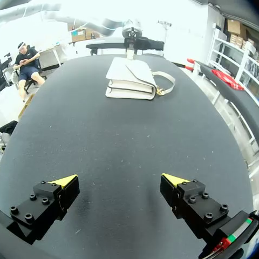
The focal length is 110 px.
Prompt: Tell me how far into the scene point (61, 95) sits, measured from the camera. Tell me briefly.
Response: Somewhere near 305 mm.

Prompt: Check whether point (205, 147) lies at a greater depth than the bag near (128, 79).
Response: no

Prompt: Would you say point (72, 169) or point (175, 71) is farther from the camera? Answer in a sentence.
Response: Point (175, 71) is deeper.

